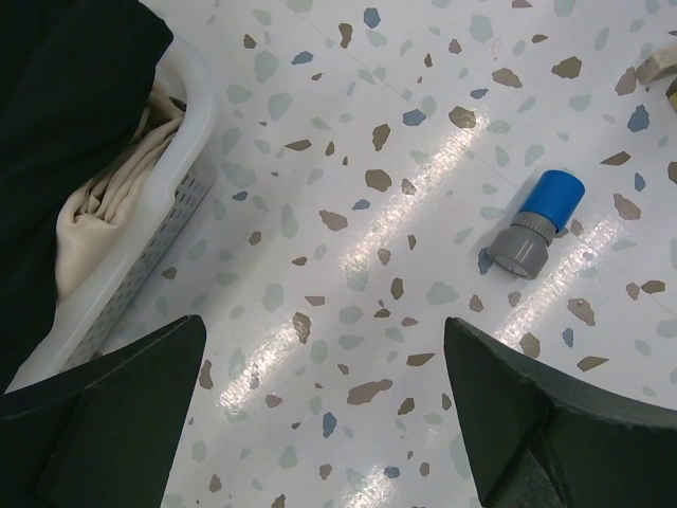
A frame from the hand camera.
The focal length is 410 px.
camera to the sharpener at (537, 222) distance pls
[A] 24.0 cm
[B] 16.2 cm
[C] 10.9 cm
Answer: A
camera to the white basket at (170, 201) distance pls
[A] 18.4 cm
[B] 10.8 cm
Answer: A
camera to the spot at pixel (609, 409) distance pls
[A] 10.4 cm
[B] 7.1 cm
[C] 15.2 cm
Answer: B
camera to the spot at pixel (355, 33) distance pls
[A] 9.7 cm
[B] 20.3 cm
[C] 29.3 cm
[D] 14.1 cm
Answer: C
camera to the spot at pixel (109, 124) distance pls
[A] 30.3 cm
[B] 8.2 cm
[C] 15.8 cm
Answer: C
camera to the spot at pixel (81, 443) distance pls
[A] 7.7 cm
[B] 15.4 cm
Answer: A
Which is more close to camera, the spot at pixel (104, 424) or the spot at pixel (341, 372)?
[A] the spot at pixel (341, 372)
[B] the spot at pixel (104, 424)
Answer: B
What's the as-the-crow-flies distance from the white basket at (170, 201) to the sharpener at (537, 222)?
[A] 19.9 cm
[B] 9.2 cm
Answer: A
